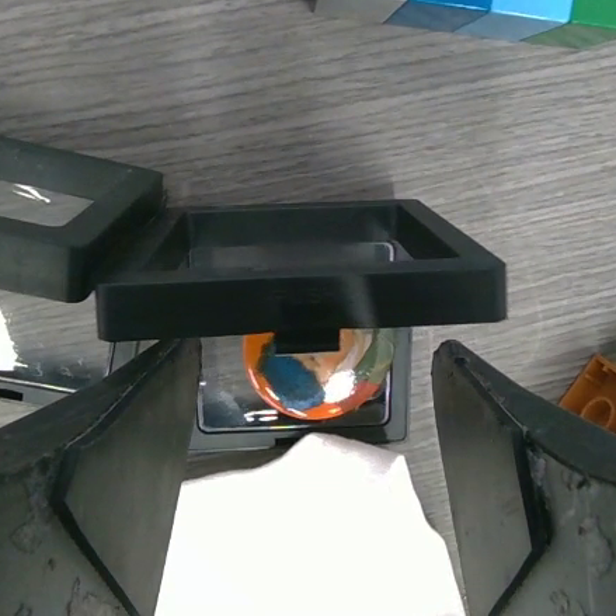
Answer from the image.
The thin orange-rimmed disc at (348, 369) sits 2.4 cm from the gripper's fingertips.
